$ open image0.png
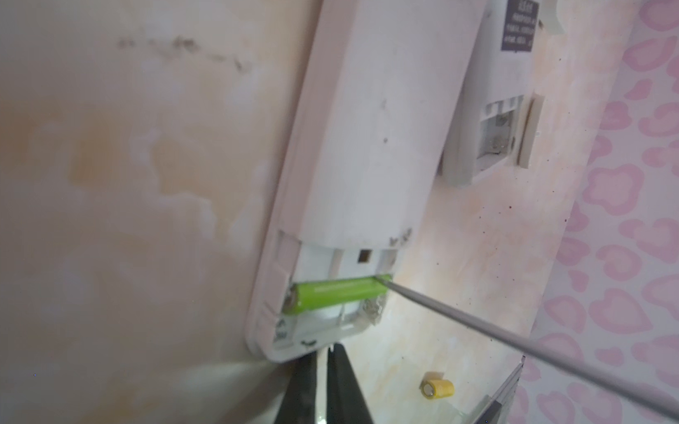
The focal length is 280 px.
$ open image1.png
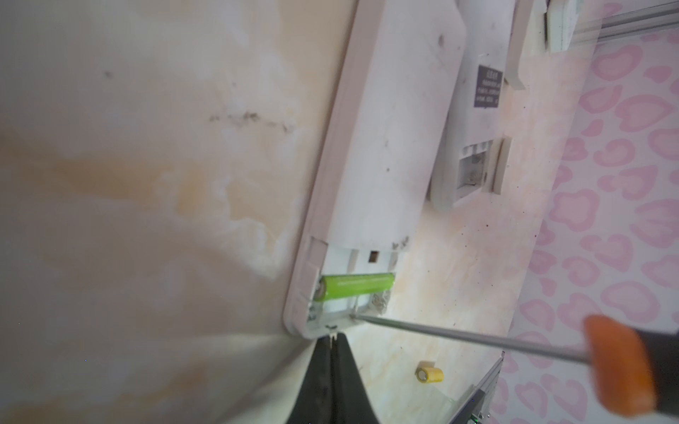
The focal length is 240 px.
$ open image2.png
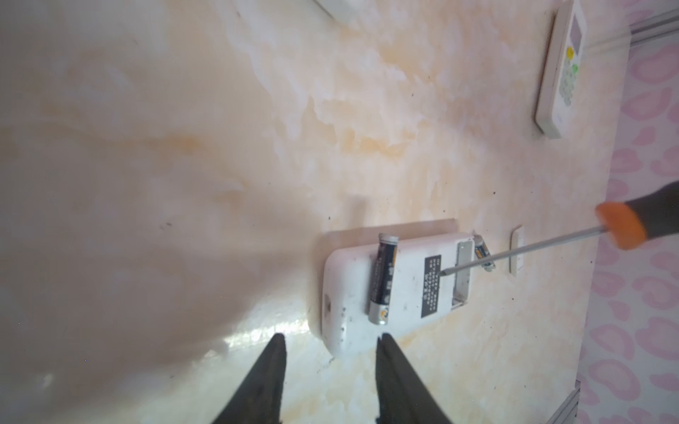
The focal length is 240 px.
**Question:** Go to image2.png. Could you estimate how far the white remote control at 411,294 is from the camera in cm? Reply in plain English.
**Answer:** Looks like 14.4 cm.

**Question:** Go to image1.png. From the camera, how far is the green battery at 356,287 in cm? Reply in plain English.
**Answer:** Looks like 9.0 cm.

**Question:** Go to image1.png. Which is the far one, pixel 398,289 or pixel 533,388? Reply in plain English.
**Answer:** pixel 533,388

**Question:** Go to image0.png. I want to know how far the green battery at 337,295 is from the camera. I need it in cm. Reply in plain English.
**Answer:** Maybe 7.7 cm.

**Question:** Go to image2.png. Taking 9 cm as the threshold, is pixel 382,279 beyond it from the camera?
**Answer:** Yes

